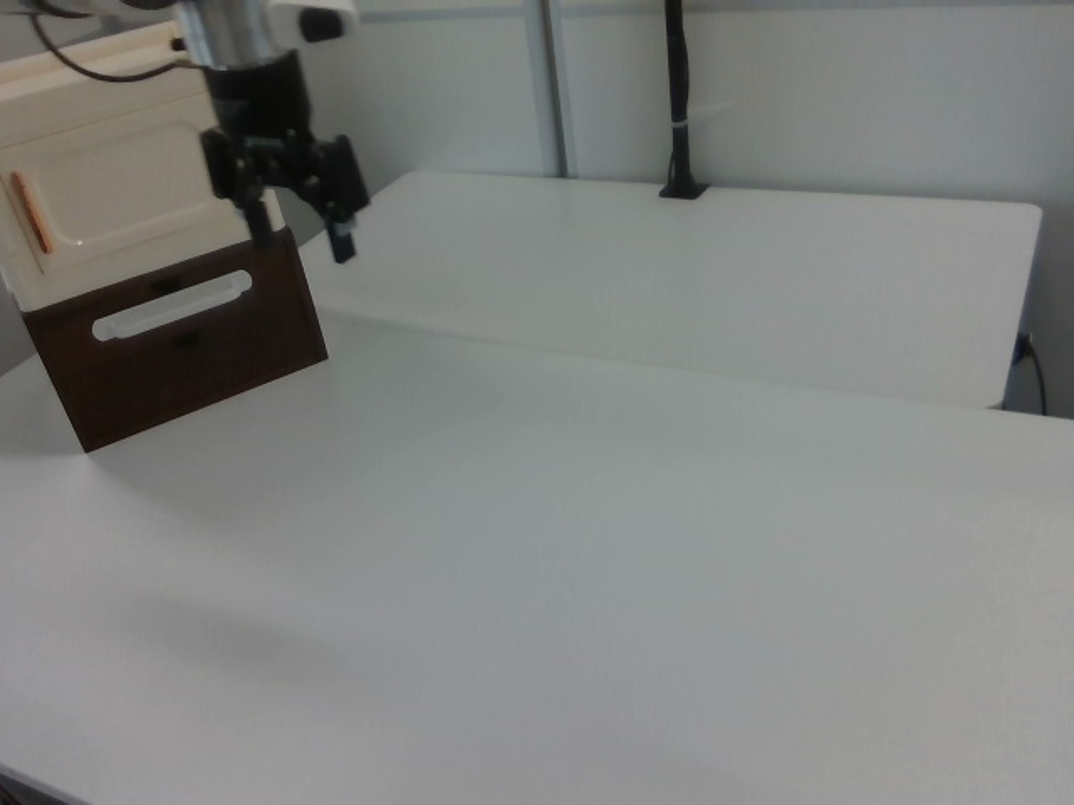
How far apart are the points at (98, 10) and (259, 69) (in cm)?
14.3
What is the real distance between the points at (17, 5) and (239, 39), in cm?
14.7
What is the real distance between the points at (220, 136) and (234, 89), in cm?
9.1
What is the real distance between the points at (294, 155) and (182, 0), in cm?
13.5
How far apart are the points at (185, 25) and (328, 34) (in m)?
0.103
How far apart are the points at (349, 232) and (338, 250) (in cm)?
1.8
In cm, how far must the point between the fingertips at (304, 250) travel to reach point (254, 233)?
4.8
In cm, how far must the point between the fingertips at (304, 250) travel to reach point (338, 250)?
5.1
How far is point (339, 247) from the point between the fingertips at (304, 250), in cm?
5.2
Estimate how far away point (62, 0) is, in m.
0.679
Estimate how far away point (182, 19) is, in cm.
74.9
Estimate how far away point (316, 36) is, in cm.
76.5
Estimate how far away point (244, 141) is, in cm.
83.1
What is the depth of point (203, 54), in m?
0.754
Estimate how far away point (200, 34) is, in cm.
74.5
